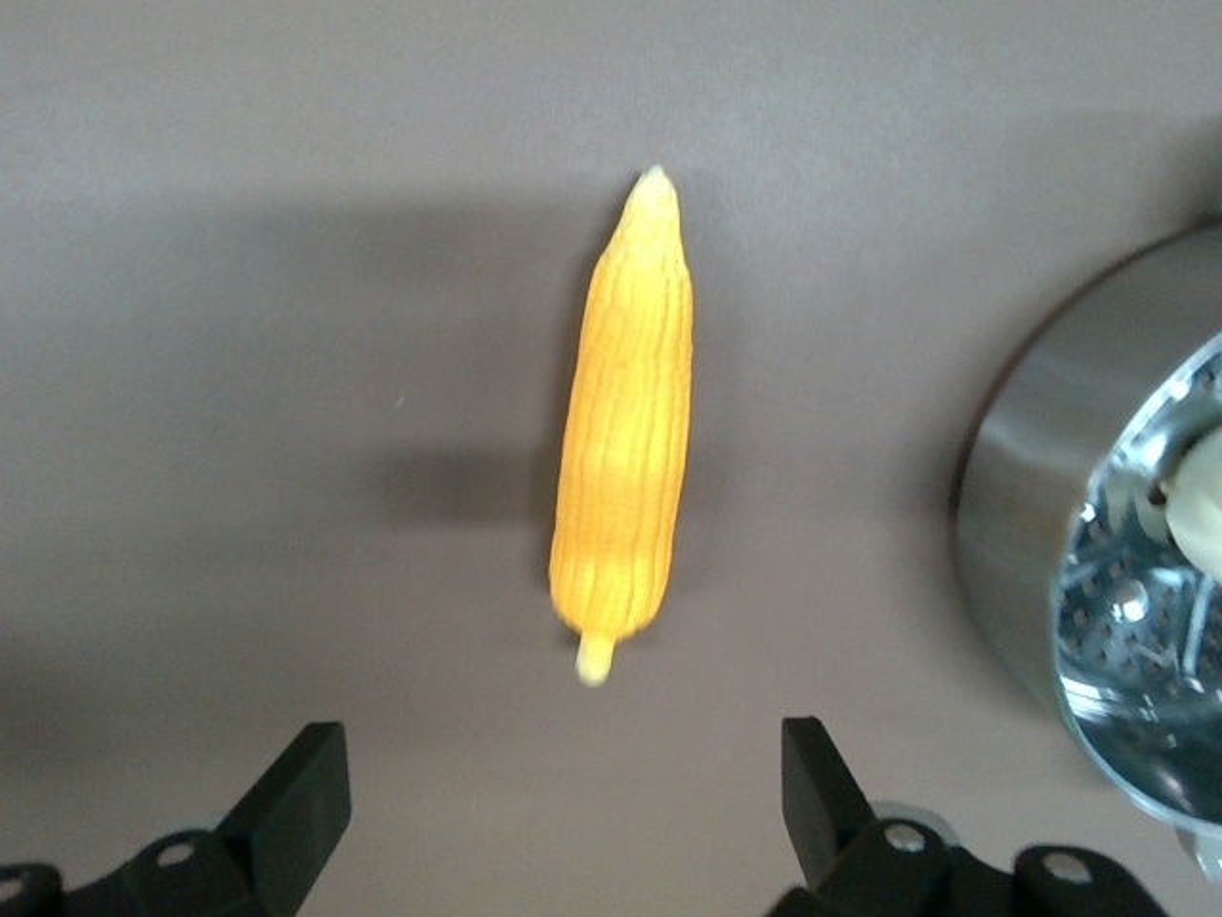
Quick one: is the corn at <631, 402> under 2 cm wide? no
